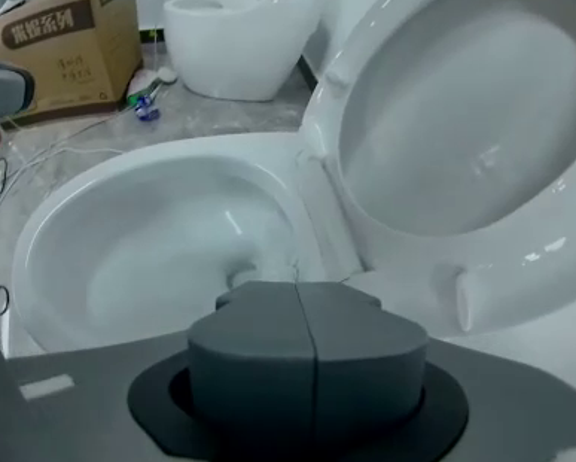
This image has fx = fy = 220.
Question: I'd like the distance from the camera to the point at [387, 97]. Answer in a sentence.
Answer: The point at [387, 97] sits about 9.3 inches away.

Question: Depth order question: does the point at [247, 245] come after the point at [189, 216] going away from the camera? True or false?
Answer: True.

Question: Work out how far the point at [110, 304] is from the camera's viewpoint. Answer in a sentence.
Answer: That's 12.8 inches.

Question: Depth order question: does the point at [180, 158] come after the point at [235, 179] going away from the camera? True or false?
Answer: False.

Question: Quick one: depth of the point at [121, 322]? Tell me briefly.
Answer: 12.8 inches.

